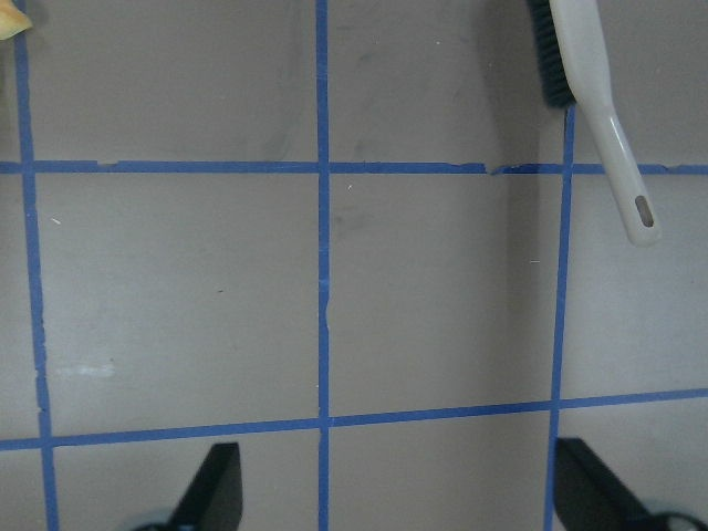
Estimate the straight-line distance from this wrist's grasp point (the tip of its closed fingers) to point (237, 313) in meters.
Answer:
0.328

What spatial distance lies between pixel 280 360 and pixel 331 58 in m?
0.277

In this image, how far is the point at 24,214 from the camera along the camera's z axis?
1.394 ft

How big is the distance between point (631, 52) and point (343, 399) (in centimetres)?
43.7

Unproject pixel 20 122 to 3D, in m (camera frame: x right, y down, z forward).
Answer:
(-0.279, -0.115, 0.416)

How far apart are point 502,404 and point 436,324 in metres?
0.112

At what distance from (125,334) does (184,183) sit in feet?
0.470

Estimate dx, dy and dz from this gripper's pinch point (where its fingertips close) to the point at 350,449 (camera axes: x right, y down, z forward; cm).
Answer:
(-2.1, 12.3, 33.8)

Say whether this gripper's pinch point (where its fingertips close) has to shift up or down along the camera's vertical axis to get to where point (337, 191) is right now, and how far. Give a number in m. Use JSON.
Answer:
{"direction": "up", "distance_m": 0.124}

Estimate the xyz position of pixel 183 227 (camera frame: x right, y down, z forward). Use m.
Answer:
(-0.155, -0.030, 0.447)

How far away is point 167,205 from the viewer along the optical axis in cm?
44.3

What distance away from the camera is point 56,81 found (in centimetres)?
41.7

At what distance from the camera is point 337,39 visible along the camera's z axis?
449 mm

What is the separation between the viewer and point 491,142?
483 mm

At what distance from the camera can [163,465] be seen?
1.540 feet

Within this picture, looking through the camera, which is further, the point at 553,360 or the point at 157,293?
the point at 553,360

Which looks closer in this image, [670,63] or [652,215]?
[652,215]

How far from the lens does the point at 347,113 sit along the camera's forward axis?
458 millimetres

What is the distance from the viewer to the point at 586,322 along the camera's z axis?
52.2 centimetres

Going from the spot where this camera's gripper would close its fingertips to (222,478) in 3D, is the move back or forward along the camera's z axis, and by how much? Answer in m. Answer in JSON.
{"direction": "back", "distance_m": 0.034}

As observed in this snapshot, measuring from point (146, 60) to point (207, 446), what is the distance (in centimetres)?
34.5

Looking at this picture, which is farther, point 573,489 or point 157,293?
point 157,293

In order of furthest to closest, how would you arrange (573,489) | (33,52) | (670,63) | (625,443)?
(625,443), (670,63), (33,52), (573,489)

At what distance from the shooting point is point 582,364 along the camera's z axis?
1.731 feet

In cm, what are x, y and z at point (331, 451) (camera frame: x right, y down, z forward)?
(-2.8, 18.4, 49.5)

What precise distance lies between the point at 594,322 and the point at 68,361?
0.502 m

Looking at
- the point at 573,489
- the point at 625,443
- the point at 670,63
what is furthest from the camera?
the point at 625,443
